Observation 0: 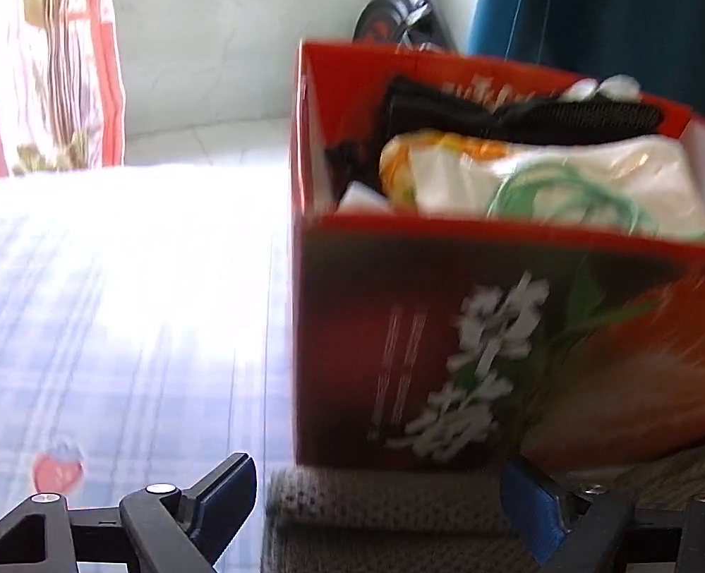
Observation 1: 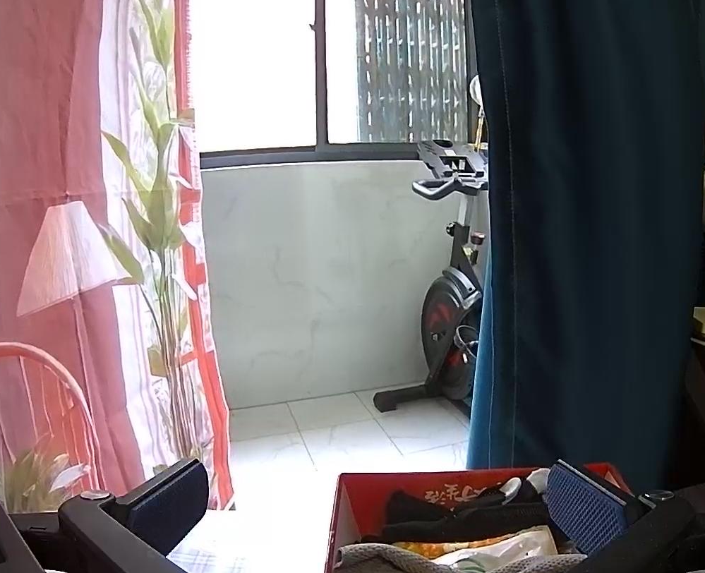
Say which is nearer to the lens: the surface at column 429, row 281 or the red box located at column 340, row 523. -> the red box located at column 340, row 523
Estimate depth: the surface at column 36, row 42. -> roughly 50.3 cm
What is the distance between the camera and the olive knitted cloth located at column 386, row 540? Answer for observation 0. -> roughly 16.1 cm
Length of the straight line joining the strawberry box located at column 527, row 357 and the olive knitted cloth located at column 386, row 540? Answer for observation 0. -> roughly 7.8 cm
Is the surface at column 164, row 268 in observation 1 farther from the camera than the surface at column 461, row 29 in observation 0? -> no
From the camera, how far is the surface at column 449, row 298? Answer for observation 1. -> roughly 193.1 cm
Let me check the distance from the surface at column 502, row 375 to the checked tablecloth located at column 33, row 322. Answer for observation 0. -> roughly 26.0 cm
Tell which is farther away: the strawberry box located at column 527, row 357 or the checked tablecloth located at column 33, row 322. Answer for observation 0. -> the checked tablecloth
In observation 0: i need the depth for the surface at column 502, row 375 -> roughly 17.2 cm
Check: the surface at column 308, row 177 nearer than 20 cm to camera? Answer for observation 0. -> yes
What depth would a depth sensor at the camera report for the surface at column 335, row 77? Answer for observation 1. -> roughly 220.4 cm
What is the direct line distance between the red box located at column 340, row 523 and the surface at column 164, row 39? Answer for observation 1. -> roughly 86.4 cm
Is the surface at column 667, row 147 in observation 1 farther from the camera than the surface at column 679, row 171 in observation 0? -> yes
